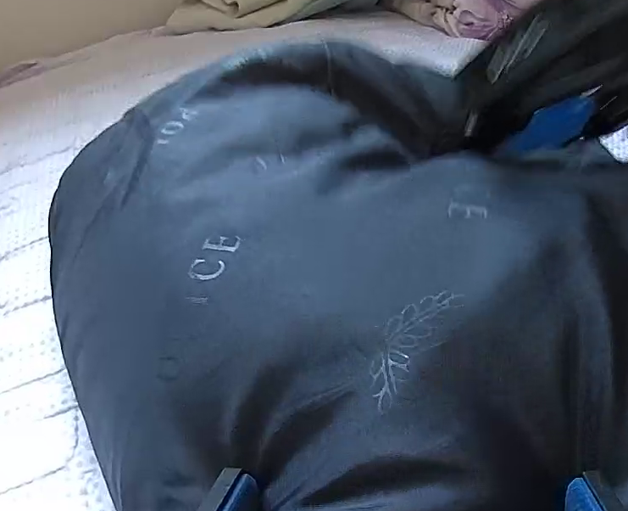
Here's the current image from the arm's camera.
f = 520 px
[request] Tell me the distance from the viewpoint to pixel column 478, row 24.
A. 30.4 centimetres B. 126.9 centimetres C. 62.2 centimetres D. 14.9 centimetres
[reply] C.
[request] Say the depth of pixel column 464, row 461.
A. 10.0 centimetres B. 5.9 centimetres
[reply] A.
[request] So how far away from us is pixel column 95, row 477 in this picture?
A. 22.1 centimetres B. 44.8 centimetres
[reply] A.
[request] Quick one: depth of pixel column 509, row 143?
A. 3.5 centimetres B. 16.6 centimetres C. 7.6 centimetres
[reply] B.
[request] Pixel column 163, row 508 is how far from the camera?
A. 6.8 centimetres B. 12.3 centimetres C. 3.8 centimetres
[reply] B.
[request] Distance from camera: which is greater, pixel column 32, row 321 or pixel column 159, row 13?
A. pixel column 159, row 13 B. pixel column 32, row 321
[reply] A.
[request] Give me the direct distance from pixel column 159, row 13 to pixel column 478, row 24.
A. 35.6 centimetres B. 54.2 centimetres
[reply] B.
